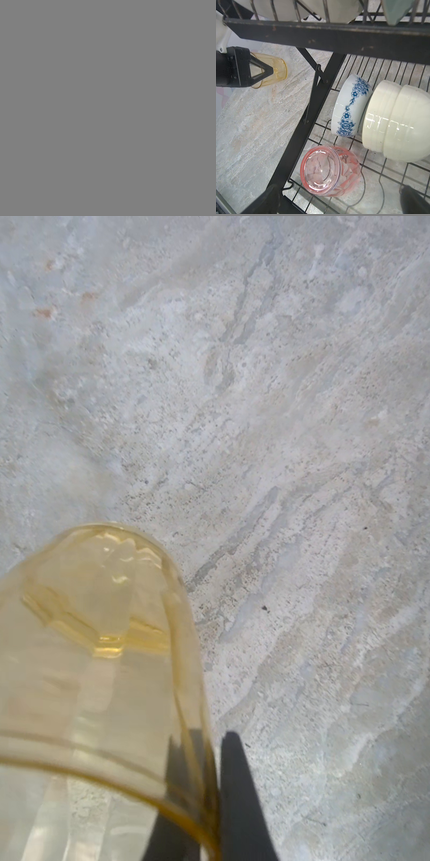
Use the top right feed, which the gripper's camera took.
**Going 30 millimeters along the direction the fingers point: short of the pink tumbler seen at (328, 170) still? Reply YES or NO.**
YES

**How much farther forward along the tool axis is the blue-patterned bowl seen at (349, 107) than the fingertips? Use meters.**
Approx. 0.128 meters.

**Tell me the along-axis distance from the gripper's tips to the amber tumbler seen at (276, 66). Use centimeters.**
Around 32.3 centimeters forward.

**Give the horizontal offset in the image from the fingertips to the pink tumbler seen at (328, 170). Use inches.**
0.6 inches to the left, roughly.

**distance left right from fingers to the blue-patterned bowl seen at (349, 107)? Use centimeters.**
Around 1.7 centimeters to the right.

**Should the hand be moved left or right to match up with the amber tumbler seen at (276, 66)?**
Hmm, left.

